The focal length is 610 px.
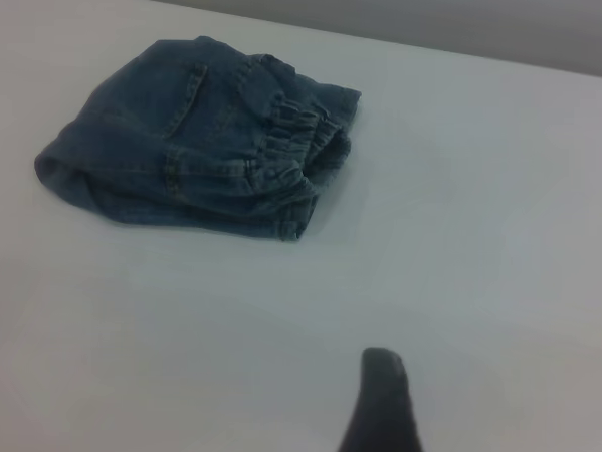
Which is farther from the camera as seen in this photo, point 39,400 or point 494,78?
point 494,78

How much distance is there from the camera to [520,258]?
551 millimetres

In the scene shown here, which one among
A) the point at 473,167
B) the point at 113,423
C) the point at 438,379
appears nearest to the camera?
the point at 438,379

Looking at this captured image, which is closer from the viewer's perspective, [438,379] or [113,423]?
[438,379]

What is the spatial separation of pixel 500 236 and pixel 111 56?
19.42 inches

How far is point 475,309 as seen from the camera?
51.5cm

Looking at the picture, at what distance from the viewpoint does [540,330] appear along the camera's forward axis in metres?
0.50

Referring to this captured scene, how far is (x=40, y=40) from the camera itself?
2.477 ft

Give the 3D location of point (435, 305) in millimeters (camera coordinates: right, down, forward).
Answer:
(114, 68, 518)

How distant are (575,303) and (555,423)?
11.3cm

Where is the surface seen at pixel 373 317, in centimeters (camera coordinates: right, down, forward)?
(6.0, 7.7, 50.9)

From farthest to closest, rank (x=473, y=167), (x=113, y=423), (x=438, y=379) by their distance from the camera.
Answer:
(x=473, y=167) → (x=113, y=423) → (x=438, y=379)

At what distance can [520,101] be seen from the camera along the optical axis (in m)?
0.69

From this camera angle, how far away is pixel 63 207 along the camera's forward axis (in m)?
0.58

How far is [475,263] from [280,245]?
175 mm

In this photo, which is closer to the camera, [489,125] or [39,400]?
[39,400]

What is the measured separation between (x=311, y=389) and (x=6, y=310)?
0.855ft

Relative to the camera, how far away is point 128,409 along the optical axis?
0.46 m

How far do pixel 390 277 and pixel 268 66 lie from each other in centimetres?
23.8

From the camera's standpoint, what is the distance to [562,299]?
0.52 metres

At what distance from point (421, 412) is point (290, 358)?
1.298 ft

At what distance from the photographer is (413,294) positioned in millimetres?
524

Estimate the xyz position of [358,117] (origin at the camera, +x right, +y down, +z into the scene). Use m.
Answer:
(0.063, -0.120, 0.671)
